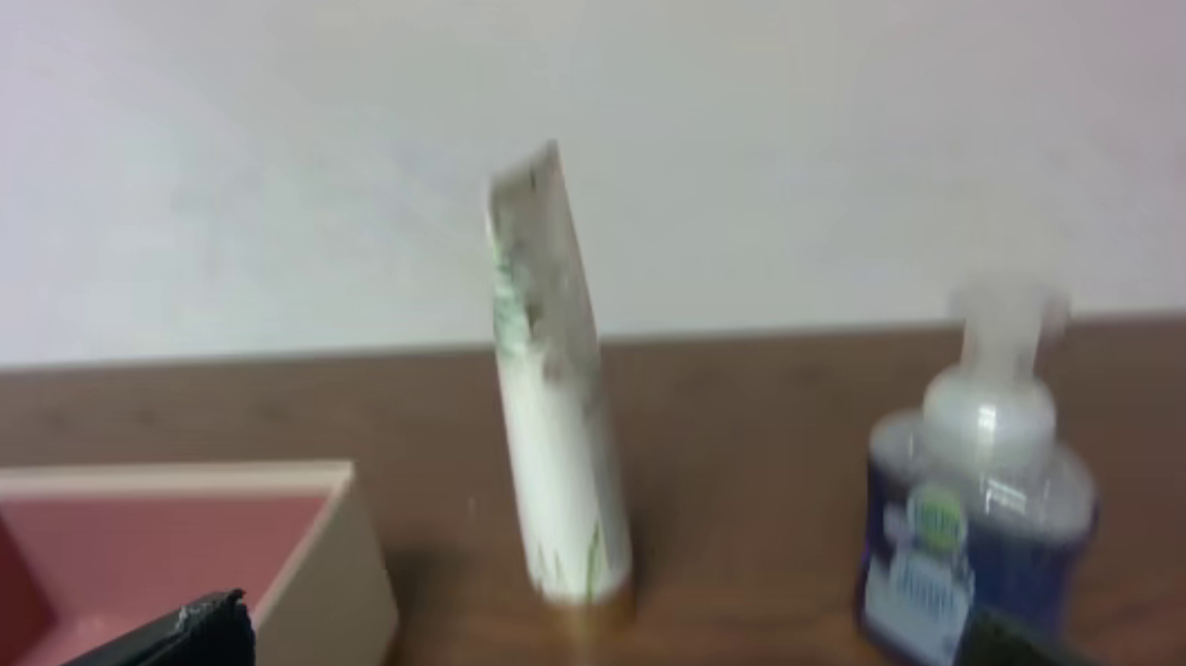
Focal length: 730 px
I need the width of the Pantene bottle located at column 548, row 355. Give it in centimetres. 3.9cm.
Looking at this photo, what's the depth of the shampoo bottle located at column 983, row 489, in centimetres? 24.5cm.
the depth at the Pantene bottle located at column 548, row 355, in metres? 0.261m.
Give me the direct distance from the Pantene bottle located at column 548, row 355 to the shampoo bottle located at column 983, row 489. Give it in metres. 0.156m.
